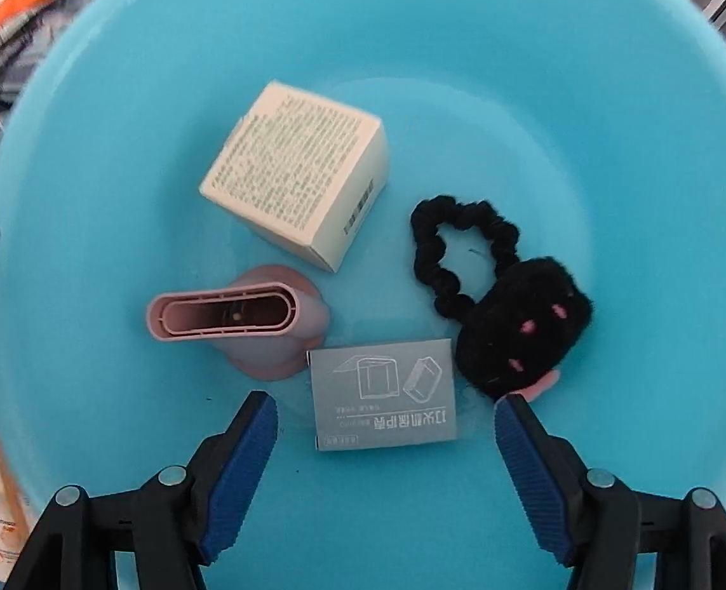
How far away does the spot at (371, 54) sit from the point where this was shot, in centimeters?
Depth: 17.7 centimeters.

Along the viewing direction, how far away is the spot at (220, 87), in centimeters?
Around 17.3 centimeters.

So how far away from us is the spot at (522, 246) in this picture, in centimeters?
About 15.8 centimeters.

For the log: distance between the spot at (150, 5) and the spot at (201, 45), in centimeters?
That's roughly 3.8 centimeters.

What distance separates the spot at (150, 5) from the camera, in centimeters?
Maybe 13.0 centimeters.

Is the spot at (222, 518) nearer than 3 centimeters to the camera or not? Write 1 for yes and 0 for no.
0

